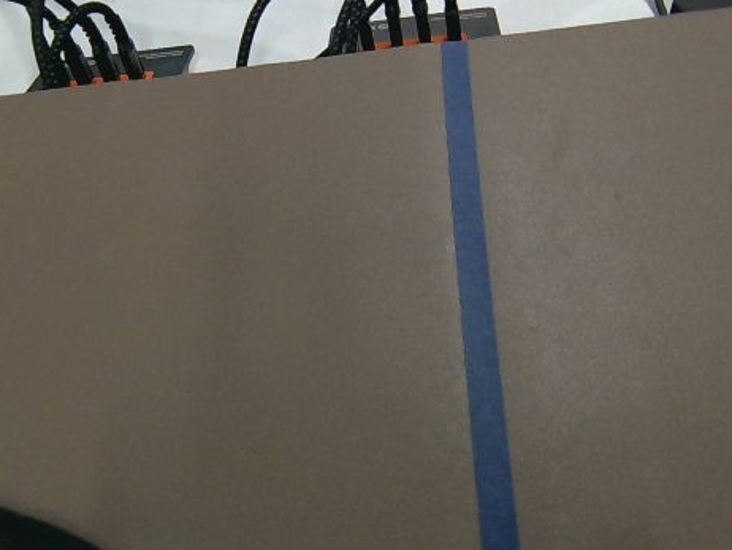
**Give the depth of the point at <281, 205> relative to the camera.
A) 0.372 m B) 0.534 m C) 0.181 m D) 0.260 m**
D

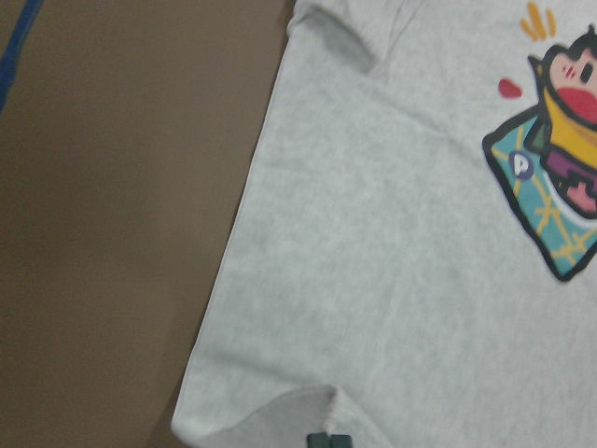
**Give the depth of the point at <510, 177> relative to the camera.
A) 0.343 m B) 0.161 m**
A

